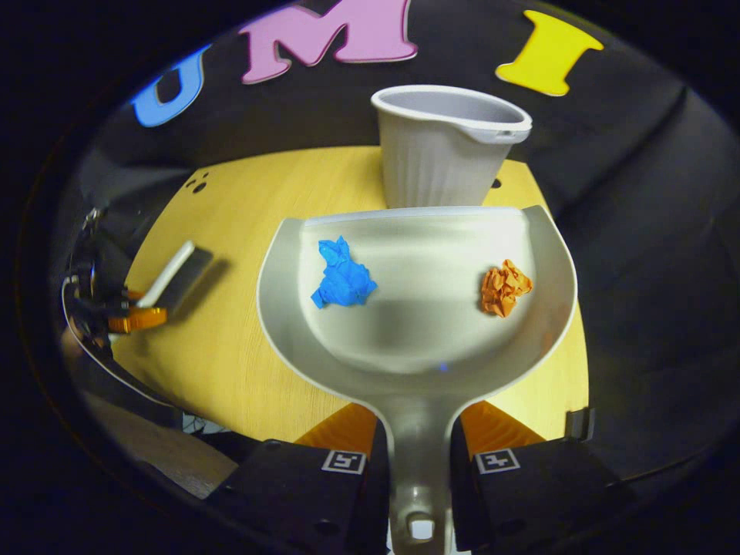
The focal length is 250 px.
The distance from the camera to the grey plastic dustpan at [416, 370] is 146 millimetres.
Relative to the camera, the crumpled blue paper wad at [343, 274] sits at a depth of 183 millimetres.
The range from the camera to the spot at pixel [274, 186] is 398 millimetres.
